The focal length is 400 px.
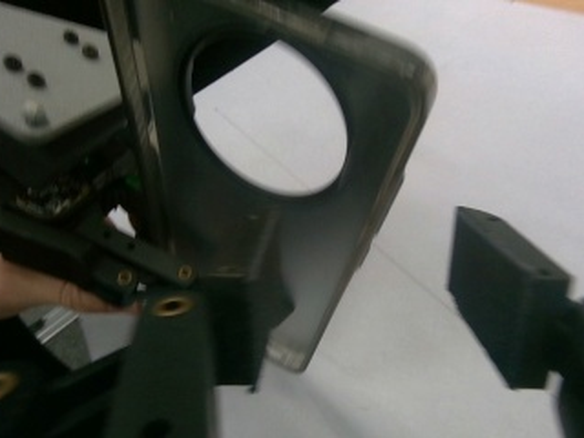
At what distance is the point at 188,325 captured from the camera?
0.064 m

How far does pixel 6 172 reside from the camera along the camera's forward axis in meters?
0.156

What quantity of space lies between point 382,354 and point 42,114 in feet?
0.631

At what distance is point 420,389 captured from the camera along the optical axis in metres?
0.204

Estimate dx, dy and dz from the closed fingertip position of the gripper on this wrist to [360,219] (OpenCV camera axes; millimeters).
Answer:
(1, -6, 7)

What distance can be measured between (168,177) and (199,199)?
0.54 inches

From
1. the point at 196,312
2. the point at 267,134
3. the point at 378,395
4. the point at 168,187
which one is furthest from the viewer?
the point at 267,134

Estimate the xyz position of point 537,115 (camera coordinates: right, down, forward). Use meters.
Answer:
(0.189, -0.080, 0.288)

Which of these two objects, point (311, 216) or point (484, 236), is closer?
point (484, 236)

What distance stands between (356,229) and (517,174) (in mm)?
200

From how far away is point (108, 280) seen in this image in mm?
156

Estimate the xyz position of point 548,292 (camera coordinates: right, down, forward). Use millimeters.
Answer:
(45, 13, 65)

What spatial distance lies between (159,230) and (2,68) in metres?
0.078

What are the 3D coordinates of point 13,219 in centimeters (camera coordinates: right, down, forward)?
(-9.8, 0.0, 15.0)

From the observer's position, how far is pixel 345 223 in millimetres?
123

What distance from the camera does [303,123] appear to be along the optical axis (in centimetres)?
37.9

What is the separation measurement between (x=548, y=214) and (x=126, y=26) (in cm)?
24.7

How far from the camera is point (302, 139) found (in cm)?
36.4

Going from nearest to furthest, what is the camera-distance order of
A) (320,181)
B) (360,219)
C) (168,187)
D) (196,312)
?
1. (196,312)
2. (360,219)
3. (168,187)
4. (320,181)

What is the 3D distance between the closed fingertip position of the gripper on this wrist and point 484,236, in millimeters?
37

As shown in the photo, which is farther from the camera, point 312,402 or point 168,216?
point 312,402

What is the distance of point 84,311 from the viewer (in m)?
0.187

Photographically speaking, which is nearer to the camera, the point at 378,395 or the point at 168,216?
the point at 168,216

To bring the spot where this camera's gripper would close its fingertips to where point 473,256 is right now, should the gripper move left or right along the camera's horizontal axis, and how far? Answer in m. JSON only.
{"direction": "right", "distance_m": 0.021}

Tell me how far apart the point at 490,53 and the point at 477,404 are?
12.11 inches

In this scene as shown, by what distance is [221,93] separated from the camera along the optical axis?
1.515 feet

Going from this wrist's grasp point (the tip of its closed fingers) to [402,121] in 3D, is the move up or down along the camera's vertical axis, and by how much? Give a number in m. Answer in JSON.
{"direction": "up", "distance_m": 0.029}
